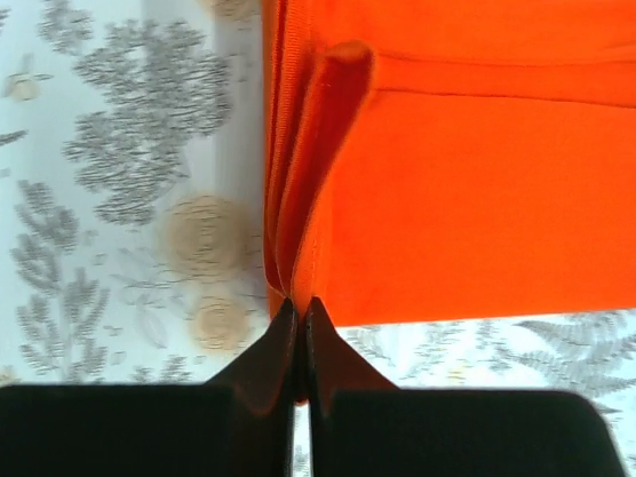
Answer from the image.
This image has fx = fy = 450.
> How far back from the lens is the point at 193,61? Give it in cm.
About 18.1 centimetres.
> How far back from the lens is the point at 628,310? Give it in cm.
About 26.7 centimetres.
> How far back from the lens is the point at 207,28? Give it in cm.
About 17.9 centimetres.
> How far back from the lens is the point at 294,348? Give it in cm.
About 9.8 centimetres.
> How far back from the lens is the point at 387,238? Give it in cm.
About 21.5 centimetres.
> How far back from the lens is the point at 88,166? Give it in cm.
About 18.1 centimetres.
